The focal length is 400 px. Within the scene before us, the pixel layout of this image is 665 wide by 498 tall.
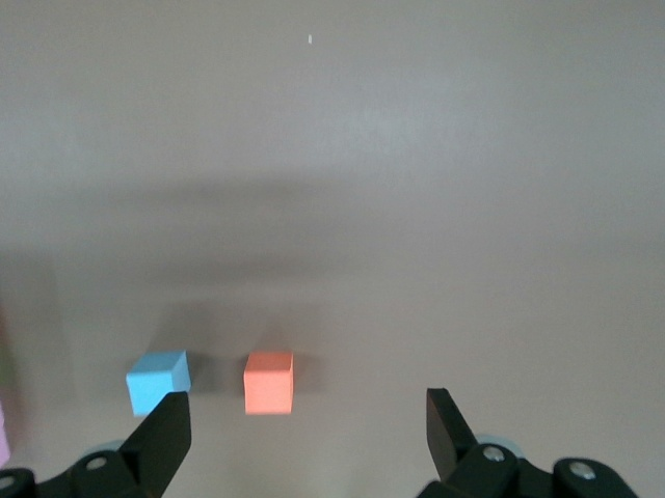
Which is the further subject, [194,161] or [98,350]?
[98,350]

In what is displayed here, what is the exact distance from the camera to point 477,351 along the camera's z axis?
599 millimetres

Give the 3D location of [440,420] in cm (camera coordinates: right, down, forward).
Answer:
(3.4, 5.5, 12.9)

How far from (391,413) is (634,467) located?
422 millimetres

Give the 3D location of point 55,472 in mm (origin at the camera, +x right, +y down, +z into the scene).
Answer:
(-433, 345, 619)

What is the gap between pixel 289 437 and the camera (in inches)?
24.44

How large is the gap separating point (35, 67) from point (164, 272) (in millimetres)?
293

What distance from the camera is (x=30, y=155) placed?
0.51 metres

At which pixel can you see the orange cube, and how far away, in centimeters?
(268, 383), 53.2 centimeters

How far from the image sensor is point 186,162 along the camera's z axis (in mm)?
520

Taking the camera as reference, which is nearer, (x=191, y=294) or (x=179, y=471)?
(x=191, y=294)

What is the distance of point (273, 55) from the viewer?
495 mm

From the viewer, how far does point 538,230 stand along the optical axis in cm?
55.9

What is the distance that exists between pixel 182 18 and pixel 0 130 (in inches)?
10.65

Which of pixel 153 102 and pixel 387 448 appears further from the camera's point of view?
pixel 387 448

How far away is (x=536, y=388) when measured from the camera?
2.025 ft

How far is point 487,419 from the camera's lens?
627 mm

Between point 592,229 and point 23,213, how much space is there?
776 millimetres
